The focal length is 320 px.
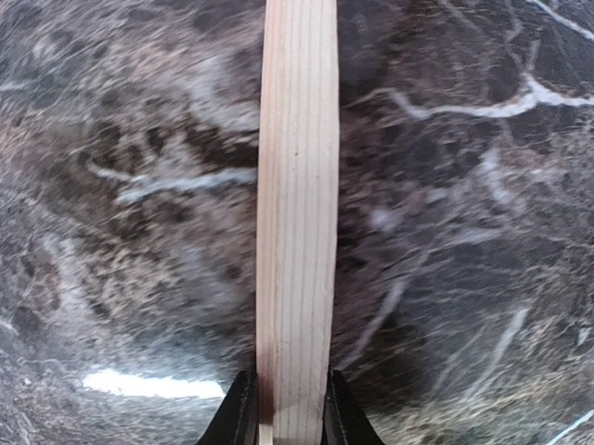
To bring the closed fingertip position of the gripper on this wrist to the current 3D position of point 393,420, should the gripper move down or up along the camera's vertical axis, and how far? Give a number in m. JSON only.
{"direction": "down", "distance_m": 0.020}

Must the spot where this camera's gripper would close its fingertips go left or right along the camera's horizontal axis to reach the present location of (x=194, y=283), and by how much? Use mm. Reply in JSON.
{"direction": "left", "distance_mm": 30}

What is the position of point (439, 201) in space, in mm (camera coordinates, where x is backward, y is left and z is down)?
(-91, -47, -7)

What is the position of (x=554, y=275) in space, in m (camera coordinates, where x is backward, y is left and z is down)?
(-0.090, -0.100, 0.020)

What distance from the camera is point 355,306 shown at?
0.094 metres

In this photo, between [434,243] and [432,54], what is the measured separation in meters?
0.062

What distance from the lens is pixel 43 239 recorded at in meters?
0.098

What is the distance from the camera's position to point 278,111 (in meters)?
0.069

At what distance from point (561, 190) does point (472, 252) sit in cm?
4.7

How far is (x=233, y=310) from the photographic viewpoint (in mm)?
96

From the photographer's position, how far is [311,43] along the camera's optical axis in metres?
0.067

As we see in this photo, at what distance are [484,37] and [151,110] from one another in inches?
4.66

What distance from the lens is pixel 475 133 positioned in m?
0.088

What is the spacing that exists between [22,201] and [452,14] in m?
0.179

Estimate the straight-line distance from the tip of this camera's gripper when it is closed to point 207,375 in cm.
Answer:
2.8

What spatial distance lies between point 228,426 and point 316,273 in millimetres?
42

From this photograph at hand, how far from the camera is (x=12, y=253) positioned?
10.0 cm

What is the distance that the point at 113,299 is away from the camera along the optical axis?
3.85 inches

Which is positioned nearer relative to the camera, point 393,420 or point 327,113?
point 327,113

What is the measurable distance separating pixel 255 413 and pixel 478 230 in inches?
3.47

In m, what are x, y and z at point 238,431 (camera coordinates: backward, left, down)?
(-0.061, 0.011, 0.047)

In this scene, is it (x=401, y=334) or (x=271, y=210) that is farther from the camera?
(x=401, y=334)

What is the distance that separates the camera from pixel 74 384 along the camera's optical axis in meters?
0.102

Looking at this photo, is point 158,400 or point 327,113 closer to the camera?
point 327,113

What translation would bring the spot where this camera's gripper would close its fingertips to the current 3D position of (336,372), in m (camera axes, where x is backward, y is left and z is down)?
(0.007, -0.014, -0.008)
